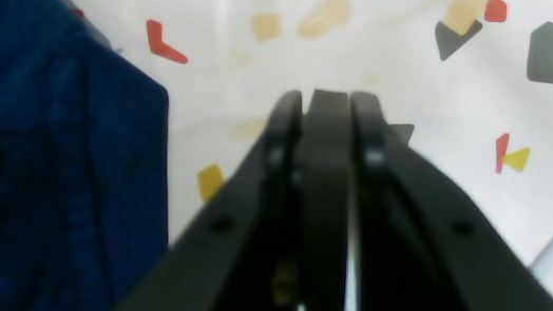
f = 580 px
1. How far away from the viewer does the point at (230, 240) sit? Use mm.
Estimated at 81 millimeters.
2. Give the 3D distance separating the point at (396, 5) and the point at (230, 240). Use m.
Estimated: 0.077 meters.
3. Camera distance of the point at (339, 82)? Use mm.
The point at (339, 82) sits about 136 millimeters away.
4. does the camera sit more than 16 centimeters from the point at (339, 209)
no
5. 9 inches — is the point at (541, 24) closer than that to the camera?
yes
